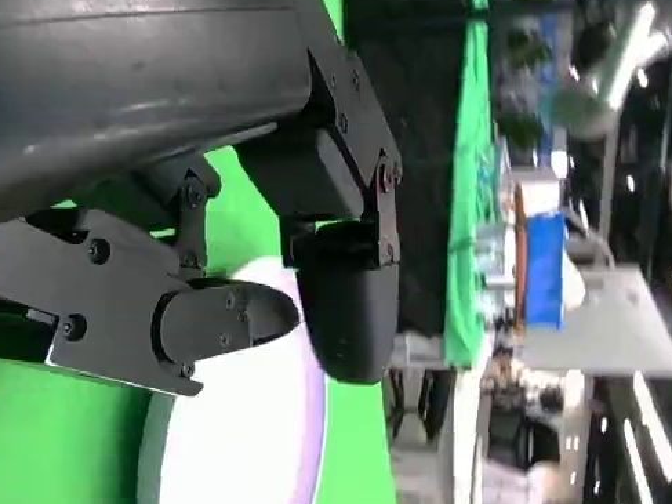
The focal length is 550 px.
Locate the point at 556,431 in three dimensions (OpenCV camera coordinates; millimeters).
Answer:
(1398, 1143, 3453)

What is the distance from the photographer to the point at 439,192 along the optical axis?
97.6cm

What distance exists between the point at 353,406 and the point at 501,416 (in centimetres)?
339.0

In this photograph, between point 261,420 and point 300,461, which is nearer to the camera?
point 261,420

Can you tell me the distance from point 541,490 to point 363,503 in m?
5.855

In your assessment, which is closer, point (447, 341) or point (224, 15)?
point (224, 15)

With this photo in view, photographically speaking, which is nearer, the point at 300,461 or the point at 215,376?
the point at 215,376

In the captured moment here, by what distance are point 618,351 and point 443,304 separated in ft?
1.932

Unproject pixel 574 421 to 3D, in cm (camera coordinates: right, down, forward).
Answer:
(240.4, 172.0, 549.3)

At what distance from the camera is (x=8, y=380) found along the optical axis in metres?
0.168

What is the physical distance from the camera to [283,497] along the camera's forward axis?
1.169 ft

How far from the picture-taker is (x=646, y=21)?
135.0 centimetres

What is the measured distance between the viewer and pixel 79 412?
19.6cm

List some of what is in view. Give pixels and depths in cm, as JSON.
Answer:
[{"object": "plate", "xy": [233, 477], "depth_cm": 30.1}]

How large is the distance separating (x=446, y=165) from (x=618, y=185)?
5543mm

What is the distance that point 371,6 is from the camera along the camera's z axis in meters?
0.895

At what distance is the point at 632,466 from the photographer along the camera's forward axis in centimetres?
526.4

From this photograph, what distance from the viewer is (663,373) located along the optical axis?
127.0 cm
